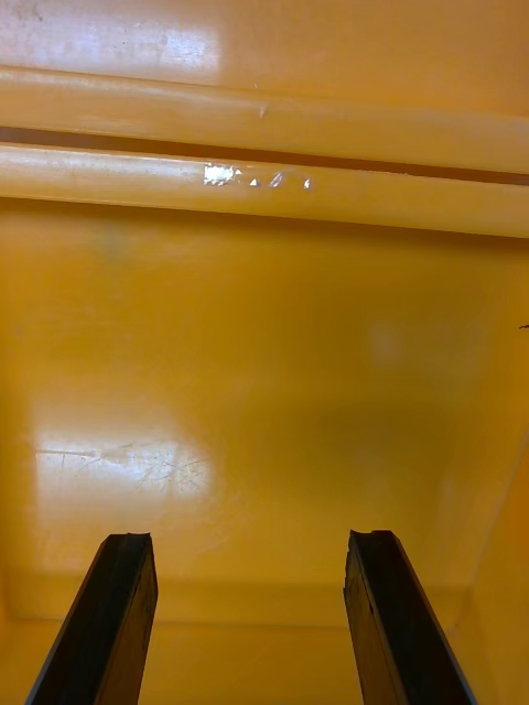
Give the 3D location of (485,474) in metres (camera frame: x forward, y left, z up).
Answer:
(0.245, -0.132, -0.076)

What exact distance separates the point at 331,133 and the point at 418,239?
91 mm

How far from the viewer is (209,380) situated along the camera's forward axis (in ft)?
0.721

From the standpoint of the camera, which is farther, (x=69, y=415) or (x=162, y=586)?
(x=162, y=586)

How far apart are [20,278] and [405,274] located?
0.179 m

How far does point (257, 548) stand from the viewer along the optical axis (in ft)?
0.854

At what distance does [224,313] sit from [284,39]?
11.5 cm

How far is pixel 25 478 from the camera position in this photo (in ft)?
0.785

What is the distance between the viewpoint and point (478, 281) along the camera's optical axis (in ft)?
0.671

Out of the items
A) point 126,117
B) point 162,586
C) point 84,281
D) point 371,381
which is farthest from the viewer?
point 162,586

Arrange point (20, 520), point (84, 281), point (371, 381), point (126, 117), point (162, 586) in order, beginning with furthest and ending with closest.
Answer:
point (162, 586), point (20, 520), point (371, 381), point (84, 281), point (126, 117)

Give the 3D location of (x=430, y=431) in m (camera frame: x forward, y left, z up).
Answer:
(0.234, -0.096, -0.049)

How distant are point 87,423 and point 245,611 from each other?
0.539 ft

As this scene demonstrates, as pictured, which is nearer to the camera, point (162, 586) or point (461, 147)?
point (461, 147)

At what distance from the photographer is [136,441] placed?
0.760 ft

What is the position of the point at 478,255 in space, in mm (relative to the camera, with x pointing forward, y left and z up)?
(200, -105, 40)

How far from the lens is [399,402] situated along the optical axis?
22.7 centimetres

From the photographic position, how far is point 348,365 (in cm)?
21.8

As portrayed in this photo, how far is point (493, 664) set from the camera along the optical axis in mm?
258

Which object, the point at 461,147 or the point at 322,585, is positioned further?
the point at 322,585

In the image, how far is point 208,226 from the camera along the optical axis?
7.56 inches

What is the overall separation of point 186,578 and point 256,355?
15.7 cm

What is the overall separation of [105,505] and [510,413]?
231 mm
